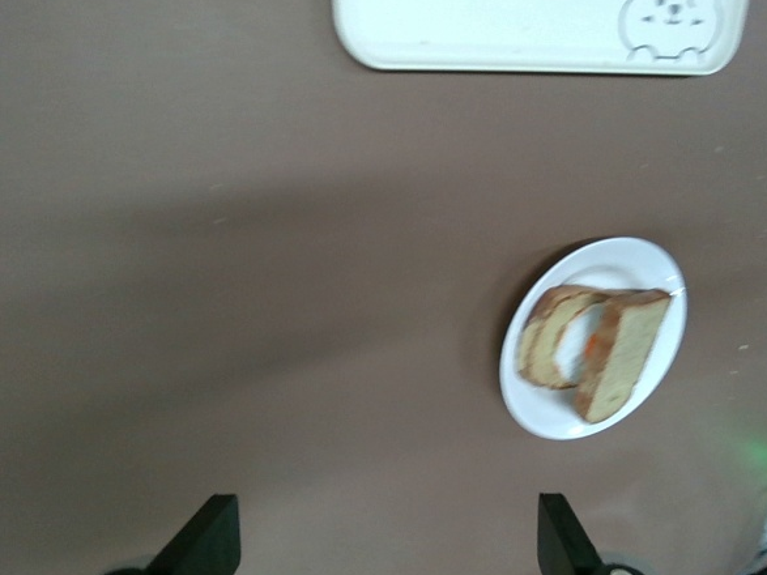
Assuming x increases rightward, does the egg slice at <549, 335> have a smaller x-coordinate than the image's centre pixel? No.
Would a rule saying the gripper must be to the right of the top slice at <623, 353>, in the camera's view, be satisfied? No.
